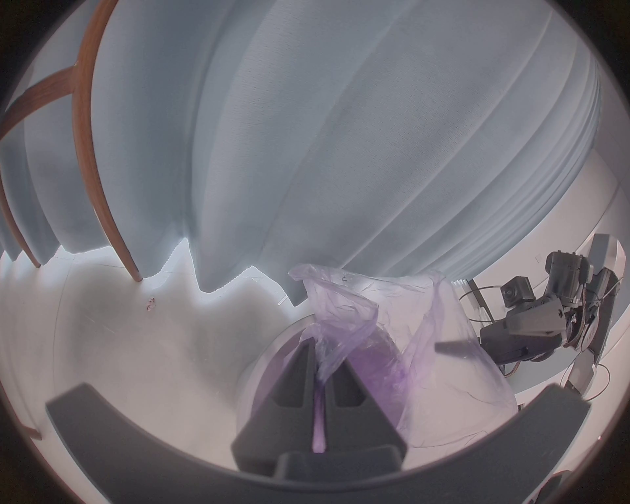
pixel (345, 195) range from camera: 23.4 cm.
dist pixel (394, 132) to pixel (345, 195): 10.5 cm.
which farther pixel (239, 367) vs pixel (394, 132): Pixel (239, 367).
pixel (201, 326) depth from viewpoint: 30.2 cm.
